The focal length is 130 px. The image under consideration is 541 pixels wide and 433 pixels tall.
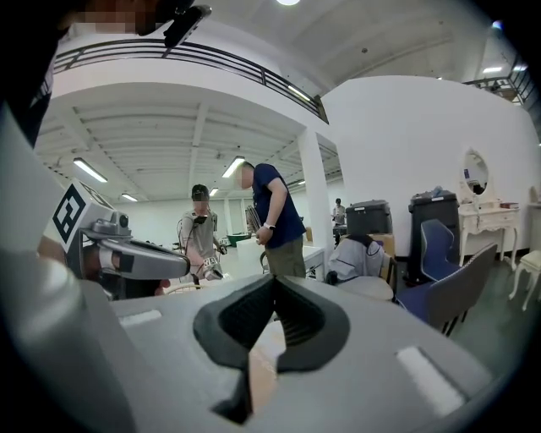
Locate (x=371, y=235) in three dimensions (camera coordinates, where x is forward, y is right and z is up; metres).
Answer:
(1.215, 1.109, -0.272)

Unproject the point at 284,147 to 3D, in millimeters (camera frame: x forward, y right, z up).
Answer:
(2713, 252, 1462)

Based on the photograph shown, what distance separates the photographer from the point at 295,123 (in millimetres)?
1620

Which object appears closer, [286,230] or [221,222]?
[286,230]

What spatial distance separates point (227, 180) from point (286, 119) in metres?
3.311

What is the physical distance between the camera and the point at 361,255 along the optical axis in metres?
0.935

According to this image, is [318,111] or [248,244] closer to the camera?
[318,111]

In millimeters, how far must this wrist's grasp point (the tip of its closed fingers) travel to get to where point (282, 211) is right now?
729

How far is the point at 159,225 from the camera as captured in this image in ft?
13.755

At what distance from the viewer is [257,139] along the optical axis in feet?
7.495

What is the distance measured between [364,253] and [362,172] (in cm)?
158.6

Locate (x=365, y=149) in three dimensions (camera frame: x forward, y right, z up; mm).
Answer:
(1762, 1576, 1066)

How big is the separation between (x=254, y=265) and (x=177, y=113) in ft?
12.483

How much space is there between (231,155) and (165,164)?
1.586m

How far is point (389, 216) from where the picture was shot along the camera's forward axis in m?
1.231

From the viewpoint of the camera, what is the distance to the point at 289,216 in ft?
2.740

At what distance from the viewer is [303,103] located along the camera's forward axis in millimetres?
2106

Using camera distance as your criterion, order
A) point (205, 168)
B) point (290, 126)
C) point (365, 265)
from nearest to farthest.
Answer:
point (365, 265), point (290, 126), point (205, 168)

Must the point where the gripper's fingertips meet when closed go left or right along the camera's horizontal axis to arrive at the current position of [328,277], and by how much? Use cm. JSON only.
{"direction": "right", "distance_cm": 39.4}

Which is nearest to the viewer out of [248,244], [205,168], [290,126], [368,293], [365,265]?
[368,293]

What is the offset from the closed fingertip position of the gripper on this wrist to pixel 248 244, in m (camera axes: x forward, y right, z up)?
(3.974, -0.831, -1.050)

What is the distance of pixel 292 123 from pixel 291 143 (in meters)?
0.967

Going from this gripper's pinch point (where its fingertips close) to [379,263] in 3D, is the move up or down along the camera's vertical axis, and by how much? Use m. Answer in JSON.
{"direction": "down", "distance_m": 0.353}

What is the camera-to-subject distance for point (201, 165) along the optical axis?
9.342 ft

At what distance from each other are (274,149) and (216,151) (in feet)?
4.179

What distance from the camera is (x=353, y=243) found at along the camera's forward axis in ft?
3.271

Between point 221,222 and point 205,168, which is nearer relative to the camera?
point 205,168
